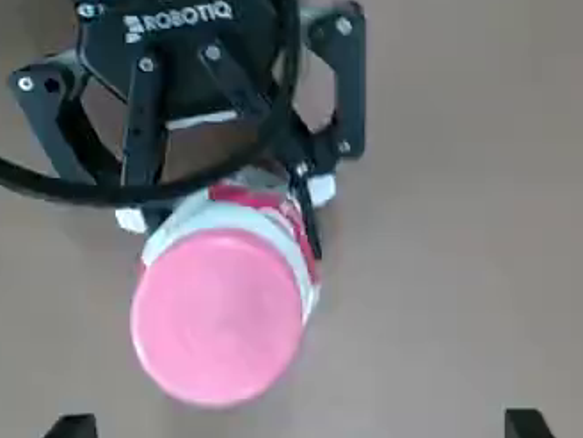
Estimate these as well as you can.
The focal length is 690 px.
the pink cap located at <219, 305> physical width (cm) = 4
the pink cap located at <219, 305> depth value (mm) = 172
